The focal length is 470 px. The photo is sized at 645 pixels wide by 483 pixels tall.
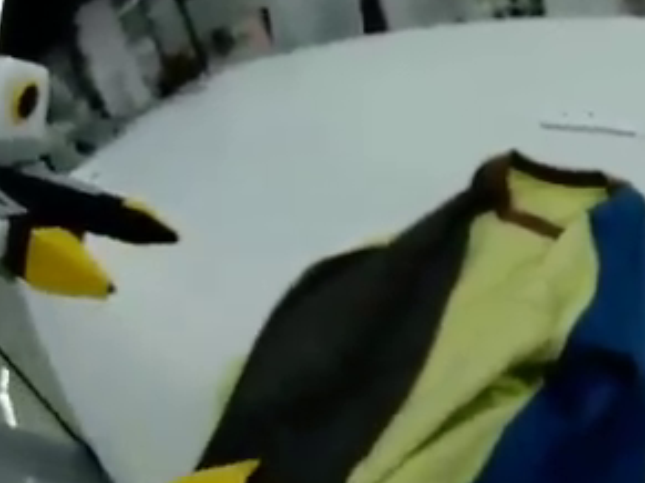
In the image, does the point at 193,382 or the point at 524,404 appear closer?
the point at 524,404

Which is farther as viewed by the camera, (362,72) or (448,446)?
(362,72)

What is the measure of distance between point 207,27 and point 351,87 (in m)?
5.185

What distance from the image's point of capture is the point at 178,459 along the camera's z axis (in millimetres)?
327

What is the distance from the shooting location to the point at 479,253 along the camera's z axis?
1.164 ft

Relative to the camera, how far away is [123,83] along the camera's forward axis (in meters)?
5.280

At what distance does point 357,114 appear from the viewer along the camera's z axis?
77.4 cm

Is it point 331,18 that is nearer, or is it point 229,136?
point 229,136

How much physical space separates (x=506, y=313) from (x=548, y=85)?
481 mm

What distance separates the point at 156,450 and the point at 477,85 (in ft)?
2.186

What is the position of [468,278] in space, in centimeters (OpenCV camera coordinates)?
(10.9, 2.7, 34.0)

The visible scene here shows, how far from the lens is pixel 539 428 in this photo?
0.201m

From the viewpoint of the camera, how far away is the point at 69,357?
52.4 centimetres

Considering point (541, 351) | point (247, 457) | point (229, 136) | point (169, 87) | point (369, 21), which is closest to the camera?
point (541, 351)

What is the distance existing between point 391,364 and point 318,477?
0.092 metres

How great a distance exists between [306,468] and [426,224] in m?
0.213

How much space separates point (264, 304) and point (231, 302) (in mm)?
47

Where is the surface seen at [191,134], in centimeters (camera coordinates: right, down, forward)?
(-34.9, -27.2, 117.1)

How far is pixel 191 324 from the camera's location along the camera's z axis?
464 millimetres

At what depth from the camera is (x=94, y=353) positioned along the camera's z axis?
0.505m

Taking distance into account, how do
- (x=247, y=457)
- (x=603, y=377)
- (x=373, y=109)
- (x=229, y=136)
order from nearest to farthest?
(x=603, y=377) < (x=247, y=457) < (x=373, y=109) < (x=229, y=136)

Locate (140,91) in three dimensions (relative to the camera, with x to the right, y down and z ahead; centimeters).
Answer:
(-238.0, -182.6, 543.1)

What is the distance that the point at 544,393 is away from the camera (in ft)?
0.721
